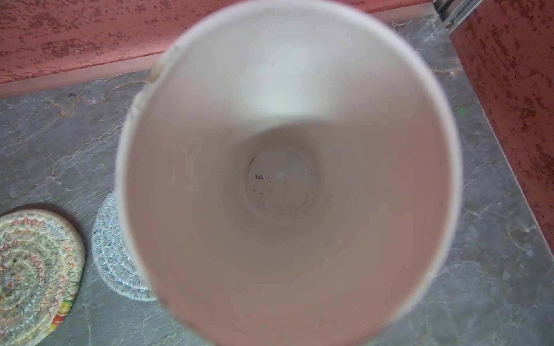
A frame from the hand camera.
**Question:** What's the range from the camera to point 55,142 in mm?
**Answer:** 192mm

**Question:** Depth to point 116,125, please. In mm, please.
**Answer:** 197mm

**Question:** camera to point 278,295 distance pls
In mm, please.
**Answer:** 61mm

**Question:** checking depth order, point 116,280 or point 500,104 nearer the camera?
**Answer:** Point 116,280

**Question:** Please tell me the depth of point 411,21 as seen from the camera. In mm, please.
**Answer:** 230mm

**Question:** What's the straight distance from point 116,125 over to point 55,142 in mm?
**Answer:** 59mm

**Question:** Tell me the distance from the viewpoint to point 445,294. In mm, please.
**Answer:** 173mm

